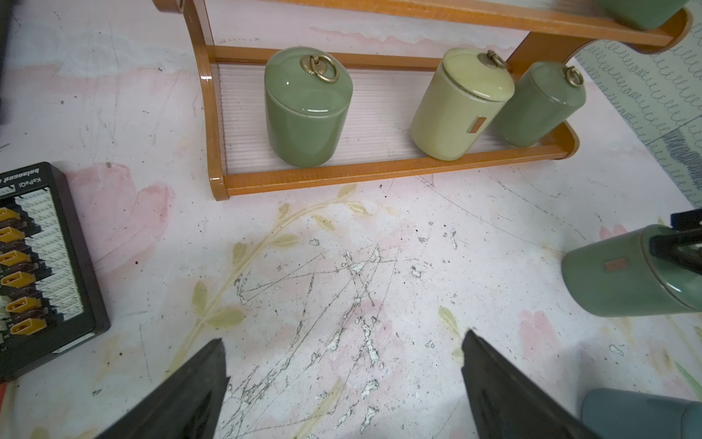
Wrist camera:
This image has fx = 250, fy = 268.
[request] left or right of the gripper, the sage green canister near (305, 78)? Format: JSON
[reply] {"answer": "left"}
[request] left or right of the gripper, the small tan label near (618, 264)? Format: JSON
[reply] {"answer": "right"}
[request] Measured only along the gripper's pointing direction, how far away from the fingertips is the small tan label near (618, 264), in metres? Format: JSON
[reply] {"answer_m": 0.146}
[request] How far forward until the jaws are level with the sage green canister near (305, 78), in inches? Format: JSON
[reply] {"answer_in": 6.0}
